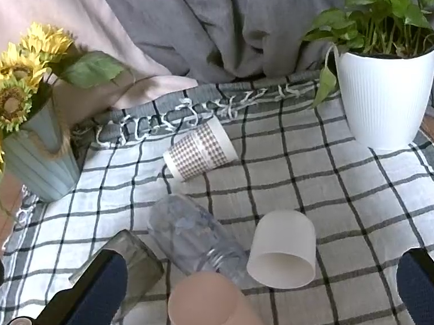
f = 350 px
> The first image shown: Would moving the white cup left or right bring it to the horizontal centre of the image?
left
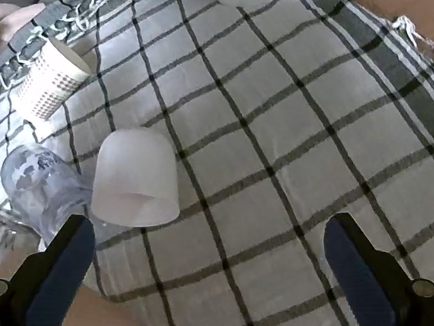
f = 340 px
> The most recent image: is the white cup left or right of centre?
left
